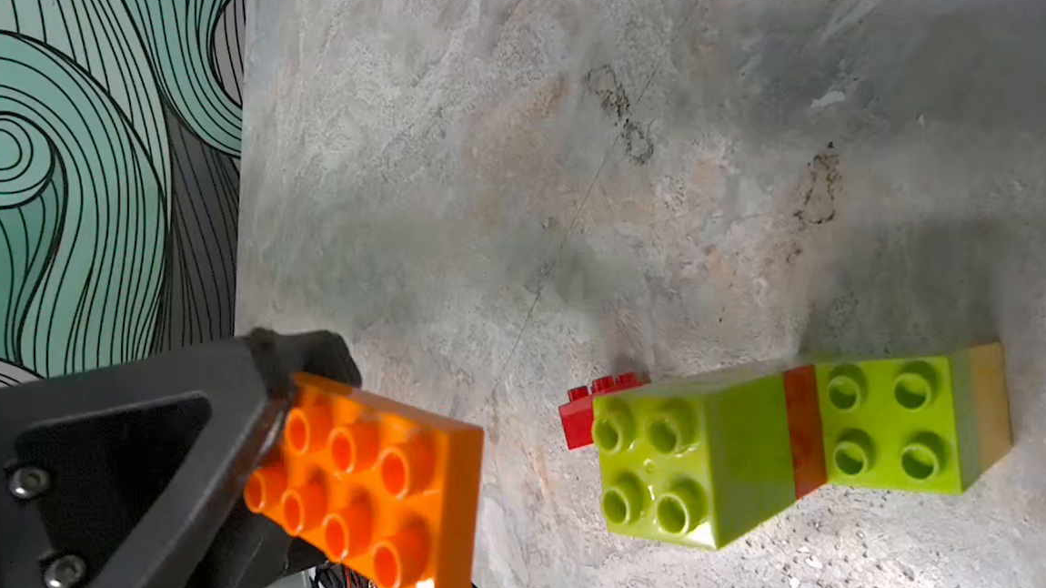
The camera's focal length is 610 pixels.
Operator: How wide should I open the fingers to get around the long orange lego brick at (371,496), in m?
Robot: 0.032 m.
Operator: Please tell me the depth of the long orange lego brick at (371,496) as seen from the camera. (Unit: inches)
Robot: 4.6 in.
